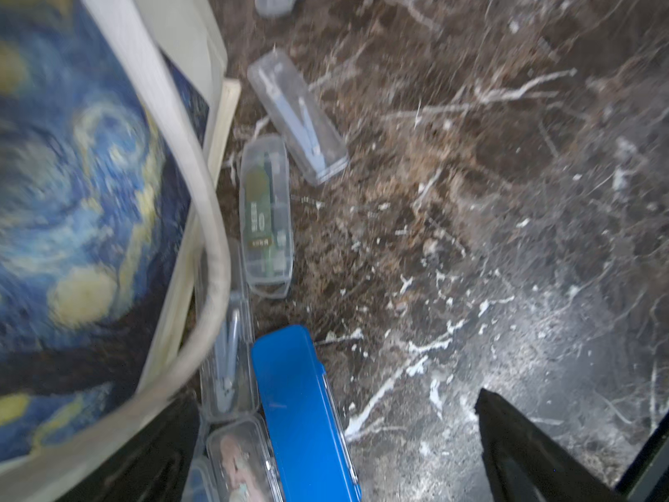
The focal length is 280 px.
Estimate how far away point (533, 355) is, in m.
0.212
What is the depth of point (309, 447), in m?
0.211
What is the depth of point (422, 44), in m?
0.277
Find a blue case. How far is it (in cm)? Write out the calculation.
Position in the image: (313, 461)
Endpoints: (268, 430), (335, 410)
Size in the image = √((335 − 268)² + (430 − 410)²) = 70 px
Physical size ≈ 5.5 cm
Distance from the camera = focal length × physical size ÷ size in the image = 280 × 5.5 ÷ 70 = 22.0 cm
